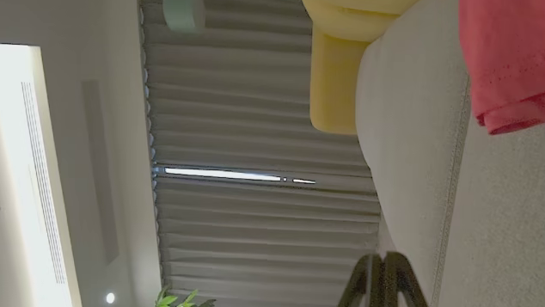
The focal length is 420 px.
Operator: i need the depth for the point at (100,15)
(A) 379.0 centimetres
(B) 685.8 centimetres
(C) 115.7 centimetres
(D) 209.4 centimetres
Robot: A
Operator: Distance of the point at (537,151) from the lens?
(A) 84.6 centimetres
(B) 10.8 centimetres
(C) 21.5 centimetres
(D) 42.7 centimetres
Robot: C
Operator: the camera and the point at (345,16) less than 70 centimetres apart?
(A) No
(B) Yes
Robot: A
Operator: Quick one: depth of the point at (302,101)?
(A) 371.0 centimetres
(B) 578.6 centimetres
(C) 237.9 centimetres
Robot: A
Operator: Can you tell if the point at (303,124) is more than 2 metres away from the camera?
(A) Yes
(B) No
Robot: A
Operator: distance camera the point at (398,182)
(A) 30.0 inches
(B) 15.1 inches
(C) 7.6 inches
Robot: A
